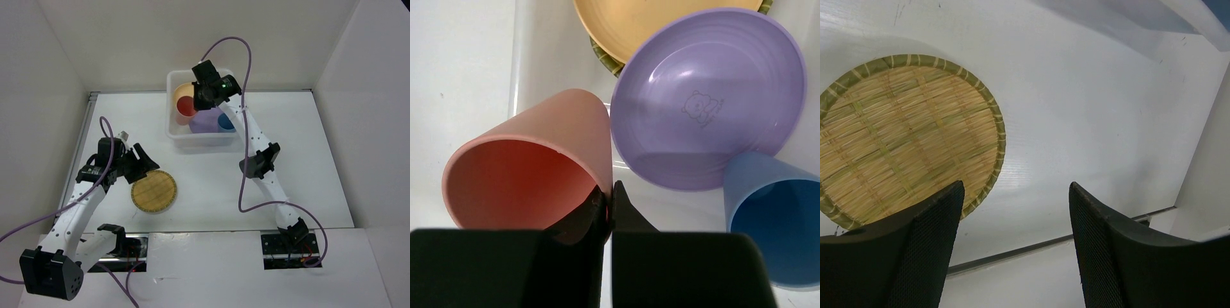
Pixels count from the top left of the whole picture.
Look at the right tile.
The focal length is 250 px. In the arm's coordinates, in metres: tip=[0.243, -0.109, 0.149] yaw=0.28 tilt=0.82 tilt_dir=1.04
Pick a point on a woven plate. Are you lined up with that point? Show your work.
Woven plate: at (903, 135)
Where the gripper would land if lowered straight down: (937, 135)
Error right in the image ~ -0.031 m
Error up in the image ~ 0.006 m
Image right, in the arm's axes = (cos(yaw), sin(yaw)) = (cos(0.28), sin(0.28)) = (0.961, 0.276)
Image up, in the arm's axes = (-sin(yaw), cos(yaw)) = (-0.276, 0.961)
Move = error right * image right + error up * image up = -0.031 * (0.961, 0.276) + 0.006 * (-0.276, 0.961) = (-0.031, -0.003) m
Target = tip + move = (0.243, -0.109) + (-0.031, -0.003) = (0.212, -0.112) m
Length of the move = sqrt((-0.031)**2 + (-0.003)**2) = 0.031 m
Lined up (within 0.02 m)? 0.031 >= 0.02, so no
